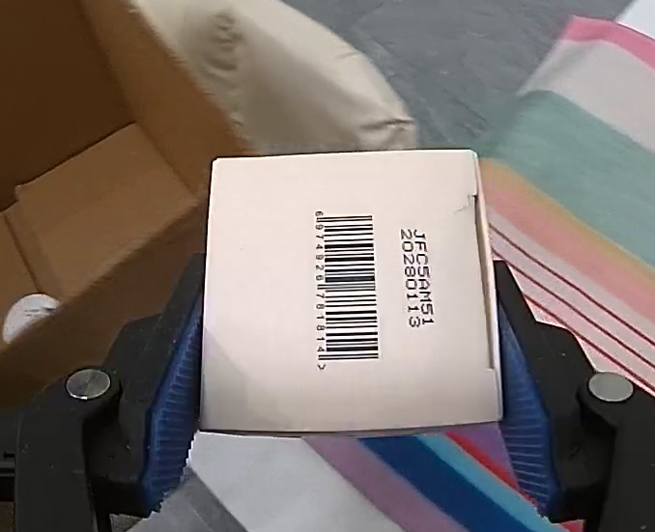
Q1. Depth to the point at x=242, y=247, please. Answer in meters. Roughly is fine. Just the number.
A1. 0.10

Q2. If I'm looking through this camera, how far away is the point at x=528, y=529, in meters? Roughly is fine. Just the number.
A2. 0.29

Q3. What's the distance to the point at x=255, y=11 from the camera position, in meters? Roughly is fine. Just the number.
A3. 0.40

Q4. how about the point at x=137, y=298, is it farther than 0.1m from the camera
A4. Yep

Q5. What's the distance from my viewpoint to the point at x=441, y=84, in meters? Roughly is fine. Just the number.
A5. 1.04

